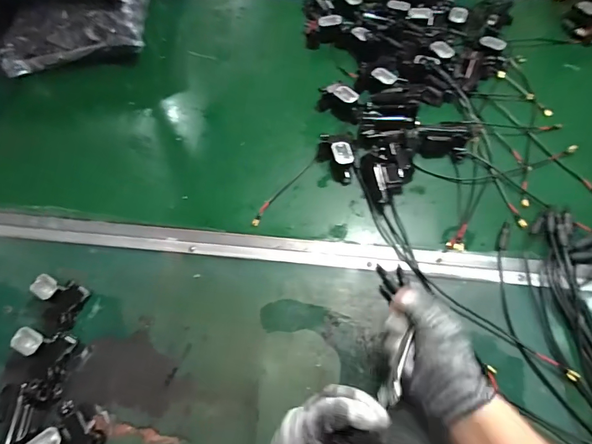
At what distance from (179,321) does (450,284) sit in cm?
36.4

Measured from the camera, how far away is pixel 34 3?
27.72 inches

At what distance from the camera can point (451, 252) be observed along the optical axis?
520 mm

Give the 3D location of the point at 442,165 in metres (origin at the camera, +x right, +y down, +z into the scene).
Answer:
(0.238, -0.092, 0.596)

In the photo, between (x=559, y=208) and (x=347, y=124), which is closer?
(x=559, y=208)

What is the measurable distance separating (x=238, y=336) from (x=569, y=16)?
0.87m

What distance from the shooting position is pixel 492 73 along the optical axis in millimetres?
675

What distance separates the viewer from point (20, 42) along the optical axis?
28.34 inches

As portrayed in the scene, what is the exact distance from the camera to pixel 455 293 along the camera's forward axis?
484mm

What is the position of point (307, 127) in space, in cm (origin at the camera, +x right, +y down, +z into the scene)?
(2.0, -16.5, 64.6)

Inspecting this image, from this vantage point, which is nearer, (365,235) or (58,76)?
(365,235)

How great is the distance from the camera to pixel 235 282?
1.714 feet

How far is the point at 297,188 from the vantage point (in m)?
0.59

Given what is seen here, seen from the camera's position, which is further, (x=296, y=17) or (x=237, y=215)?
(x=296, y=17)

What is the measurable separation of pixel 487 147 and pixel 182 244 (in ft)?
1.66

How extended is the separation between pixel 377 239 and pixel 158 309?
324mm

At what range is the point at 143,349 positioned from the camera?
0.49m

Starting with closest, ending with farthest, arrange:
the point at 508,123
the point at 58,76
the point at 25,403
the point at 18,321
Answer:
the point at 25,403 < the point at 18,321 < the point at 508,123 < the point at 58,76

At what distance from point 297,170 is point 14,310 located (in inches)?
18.04

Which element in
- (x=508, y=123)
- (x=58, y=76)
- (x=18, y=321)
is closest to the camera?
(x=18, y=321)

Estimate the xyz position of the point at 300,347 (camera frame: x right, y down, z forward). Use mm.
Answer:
(5, 160, 471)

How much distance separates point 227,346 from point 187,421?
9.5 centimetres

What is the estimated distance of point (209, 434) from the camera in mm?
433
